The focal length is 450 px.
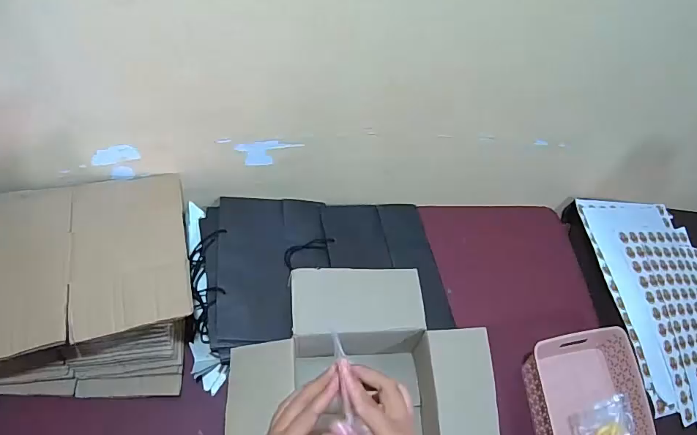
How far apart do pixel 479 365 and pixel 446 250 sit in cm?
30.2

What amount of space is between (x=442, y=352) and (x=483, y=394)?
0.090m

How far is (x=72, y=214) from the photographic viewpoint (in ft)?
2.201

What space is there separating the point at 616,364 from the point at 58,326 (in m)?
0.988

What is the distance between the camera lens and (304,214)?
2.878 feet

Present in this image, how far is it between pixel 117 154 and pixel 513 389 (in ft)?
2.651

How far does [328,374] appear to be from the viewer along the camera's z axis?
1.245ft

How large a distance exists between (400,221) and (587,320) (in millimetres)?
435

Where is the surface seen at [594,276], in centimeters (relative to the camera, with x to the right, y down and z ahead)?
(54.0, 10.6, 87.2)

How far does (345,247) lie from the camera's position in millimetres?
831

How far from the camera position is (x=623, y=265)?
0.873 meters

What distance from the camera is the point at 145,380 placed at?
63.8 cm

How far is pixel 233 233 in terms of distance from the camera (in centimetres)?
80.8

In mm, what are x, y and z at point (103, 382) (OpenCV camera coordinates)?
(-404, 263, 623)

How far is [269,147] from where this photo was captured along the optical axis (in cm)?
75.4

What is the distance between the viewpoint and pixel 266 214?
854 millimetres

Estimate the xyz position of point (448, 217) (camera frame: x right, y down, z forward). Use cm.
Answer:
(21.4, -0.5, 95.0)
